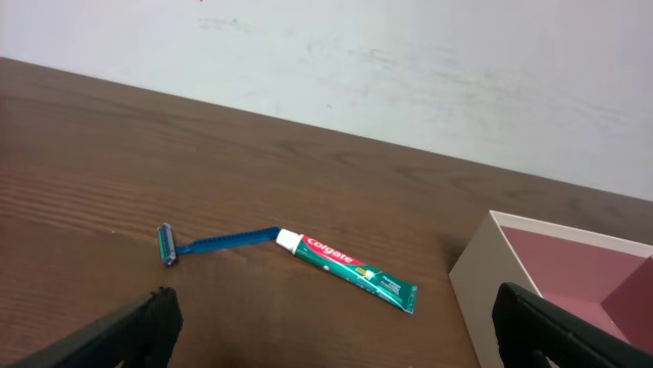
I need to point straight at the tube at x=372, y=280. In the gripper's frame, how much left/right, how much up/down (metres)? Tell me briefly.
Move 0.041 m to the right and 0.146 m down.

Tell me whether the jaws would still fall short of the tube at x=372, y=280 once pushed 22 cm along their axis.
No

